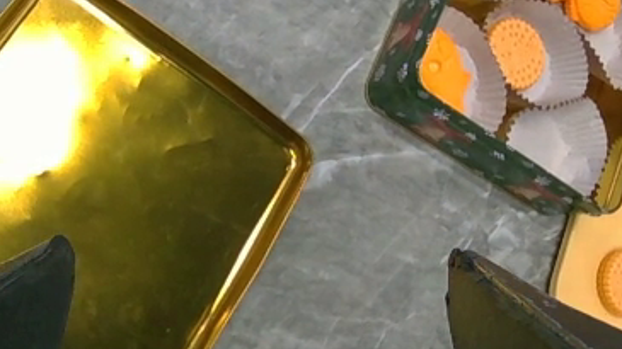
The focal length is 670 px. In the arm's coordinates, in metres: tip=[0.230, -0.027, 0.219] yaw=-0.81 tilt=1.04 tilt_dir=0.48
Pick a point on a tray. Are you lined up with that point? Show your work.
Tray: pixel (79, 126)
Spot straight below the gripper: (99, 250)
Error right in the picture ~ -0.013 m
Error up in the picture ~ 0.063 m
Picture right, in the arm's axes = (cos(yaw), sin(yaw)) = (cos(-0.81), sin(-0.81)) = (0.689, -0.724)
Picture up, in the arm's axes = (-sin(yaw), cos(yaw)) = (0.724, 0.689)
Move = error right * picture right + error up * picture up = -0.013 * (0.689, -0.724) + 0.063 * (0.724, 0.689) = (0.037, 0.053) m
New position = tip + move = (0.230, -0.027) + (0.037, 0.053) = (0.267, 0.026) m
Length of the move = sqrt(0.037**2 + 0.053**2) = 0.065 m
Lined up (within 0.02 m)? 0.065 >= 0.02, so no
